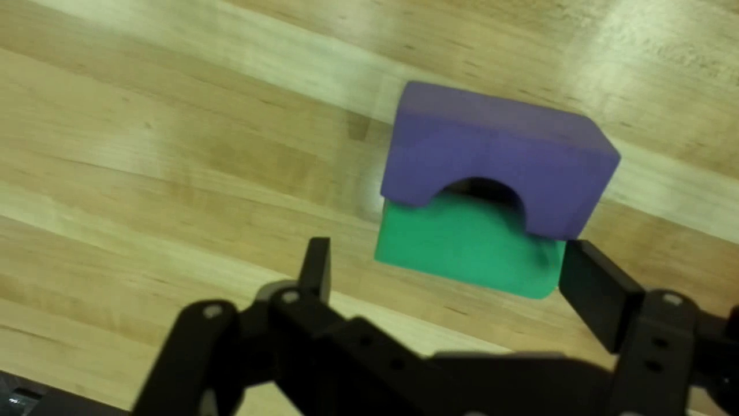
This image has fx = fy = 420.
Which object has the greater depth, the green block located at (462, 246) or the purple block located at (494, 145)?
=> the green block
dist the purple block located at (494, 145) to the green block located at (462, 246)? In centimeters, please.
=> about 4 cm
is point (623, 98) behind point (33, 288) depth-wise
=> no
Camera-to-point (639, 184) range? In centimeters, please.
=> about 18 cm
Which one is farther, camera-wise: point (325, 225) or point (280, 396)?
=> point (280, 396)
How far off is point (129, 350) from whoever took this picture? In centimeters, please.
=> about 30 cm
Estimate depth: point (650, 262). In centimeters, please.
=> about 20 cm
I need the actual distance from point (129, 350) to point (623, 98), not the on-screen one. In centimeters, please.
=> about 34 cm
